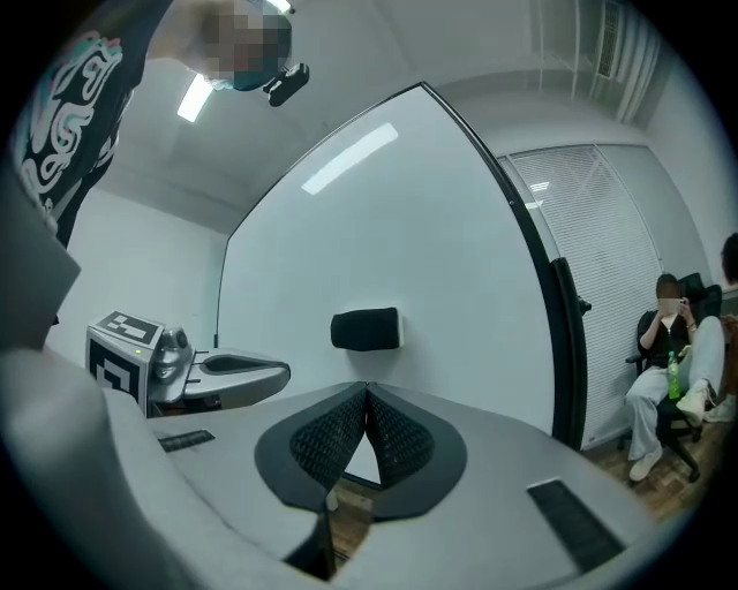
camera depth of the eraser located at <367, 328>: 22 cm
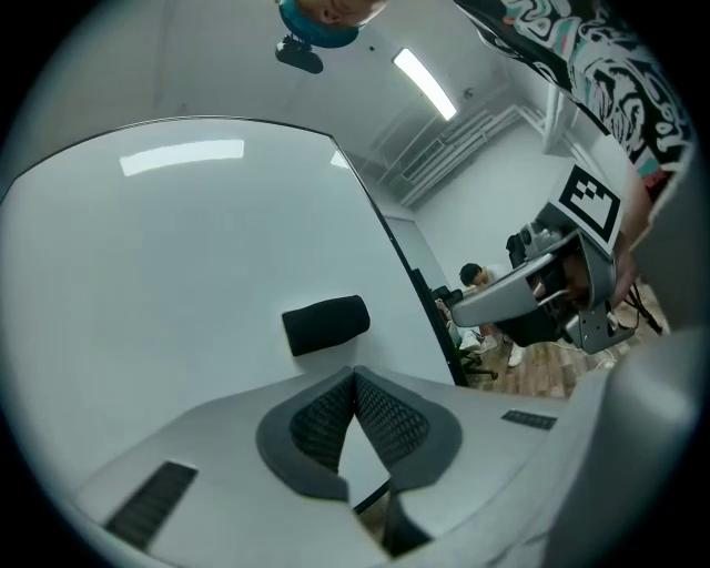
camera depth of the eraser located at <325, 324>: 19 cm
